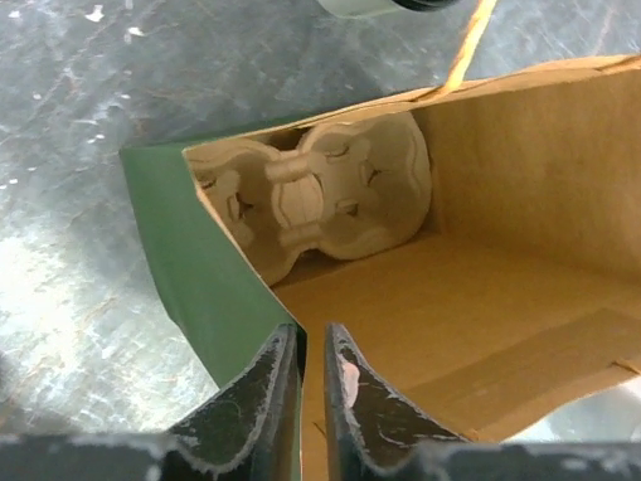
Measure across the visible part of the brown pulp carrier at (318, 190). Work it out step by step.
Real size: about 9.2 cm
Opposite edges: (303, 136), (339, 259)
Size in the image = sqrt((339 - 303)^2 + (259 - 136)^2) = 128 px
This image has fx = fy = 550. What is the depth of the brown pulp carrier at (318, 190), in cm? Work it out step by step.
Depth = focal length * real size / size in the image = 550 * 9.2 / 128 = 39.5 cm
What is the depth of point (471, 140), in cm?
35.7
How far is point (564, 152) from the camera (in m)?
0.289
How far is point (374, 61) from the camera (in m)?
0.425
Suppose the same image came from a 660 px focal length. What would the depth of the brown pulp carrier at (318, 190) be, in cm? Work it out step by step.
Depth = focal length * real size / size in the image = 660 * 9.2 / 128 = 47.4 cm
